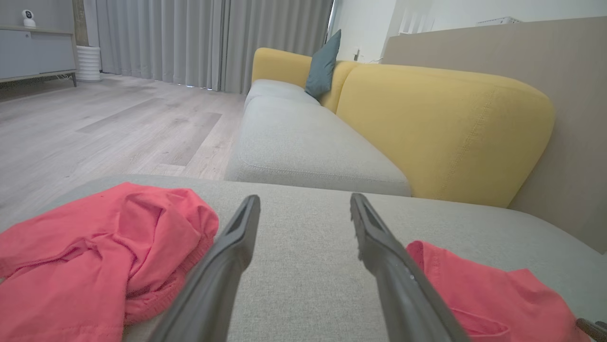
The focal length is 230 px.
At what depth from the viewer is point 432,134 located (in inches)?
28.16

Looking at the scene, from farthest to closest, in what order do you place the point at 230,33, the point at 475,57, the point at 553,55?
the point at 230,33
the point at 475,57
the point at 553,55

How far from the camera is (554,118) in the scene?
0.616m

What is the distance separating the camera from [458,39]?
1042mm

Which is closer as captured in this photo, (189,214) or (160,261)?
(160,261)

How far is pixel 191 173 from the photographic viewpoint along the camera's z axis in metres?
1.150

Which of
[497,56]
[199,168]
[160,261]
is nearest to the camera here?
[160,261]

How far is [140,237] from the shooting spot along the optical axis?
0.209 m

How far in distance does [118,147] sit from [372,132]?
1353 millimetres

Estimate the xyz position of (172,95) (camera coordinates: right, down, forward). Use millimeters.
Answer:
(-1478, -969, 2584)

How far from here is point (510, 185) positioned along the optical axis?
683 millimetres

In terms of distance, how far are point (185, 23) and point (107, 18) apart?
0.958 metres

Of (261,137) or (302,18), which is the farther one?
(302,18)

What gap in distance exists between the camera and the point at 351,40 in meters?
2.360

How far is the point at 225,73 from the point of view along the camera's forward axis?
10.856ft

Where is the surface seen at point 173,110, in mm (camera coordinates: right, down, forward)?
(-1168, -637, 2054)

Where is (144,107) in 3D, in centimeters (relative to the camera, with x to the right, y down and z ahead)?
(-138.6, -64.5, 198.5)

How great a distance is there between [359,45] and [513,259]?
88.84 inches

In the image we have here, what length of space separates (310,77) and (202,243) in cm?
195.8

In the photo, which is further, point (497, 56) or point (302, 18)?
point (302, 18)

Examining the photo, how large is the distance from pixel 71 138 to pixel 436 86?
179.4 cm

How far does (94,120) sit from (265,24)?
2.528m

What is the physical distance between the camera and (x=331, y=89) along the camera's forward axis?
1.745 m
